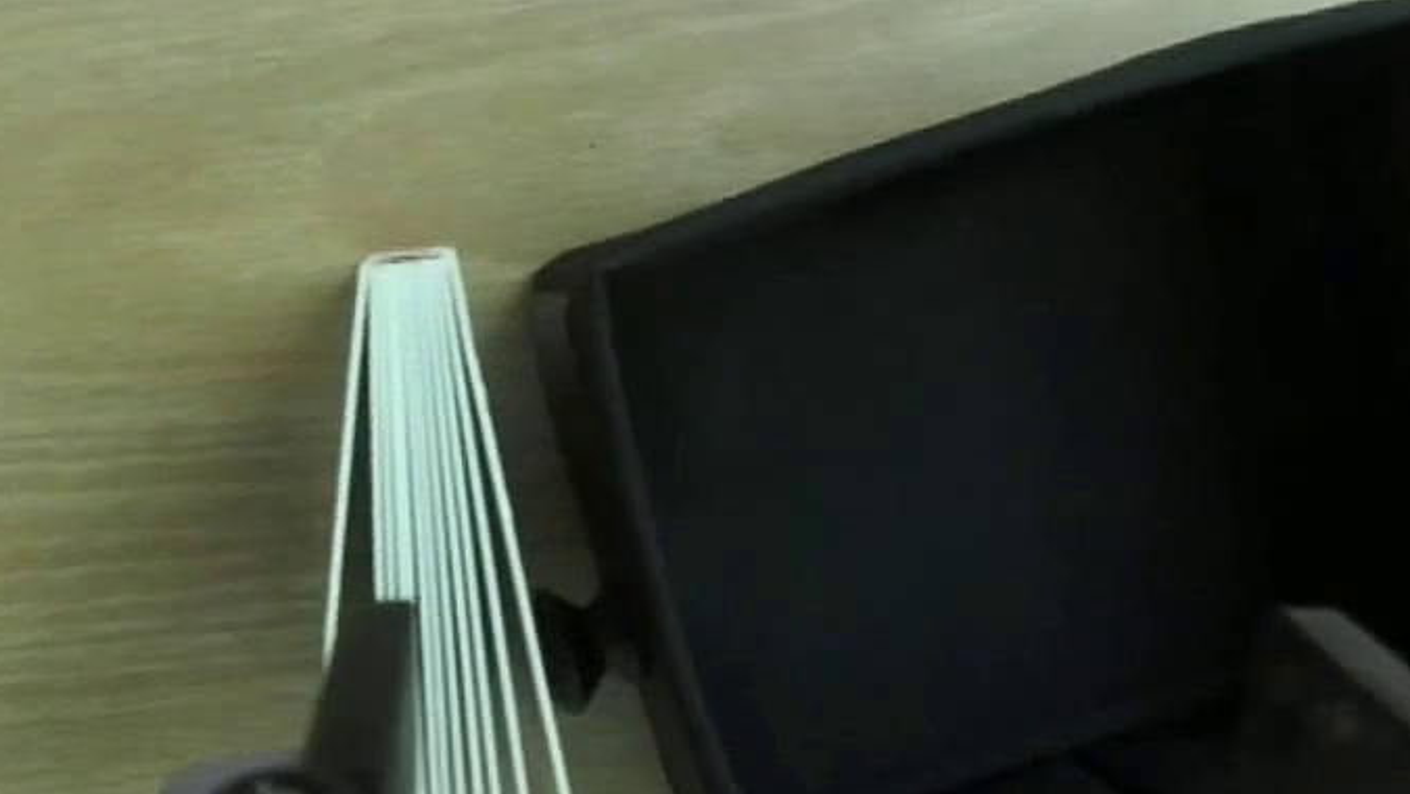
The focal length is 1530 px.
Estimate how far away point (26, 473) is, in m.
0.301
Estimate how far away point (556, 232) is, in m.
0.308
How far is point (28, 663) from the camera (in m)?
0.306
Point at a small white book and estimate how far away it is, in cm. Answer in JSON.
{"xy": [420, 483], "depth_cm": 21.2}
